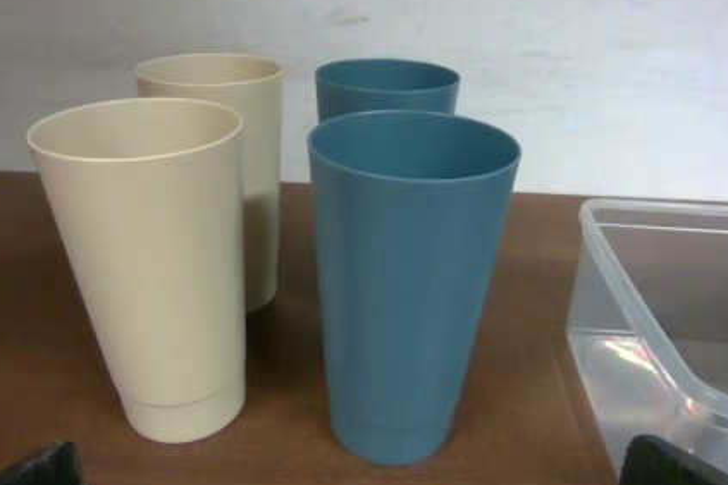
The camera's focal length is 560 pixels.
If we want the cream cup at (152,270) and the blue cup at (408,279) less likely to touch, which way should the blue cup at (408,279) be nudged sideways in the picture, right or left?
right

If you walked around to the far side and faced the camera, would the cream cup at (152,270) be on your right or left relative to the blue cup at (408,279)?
right

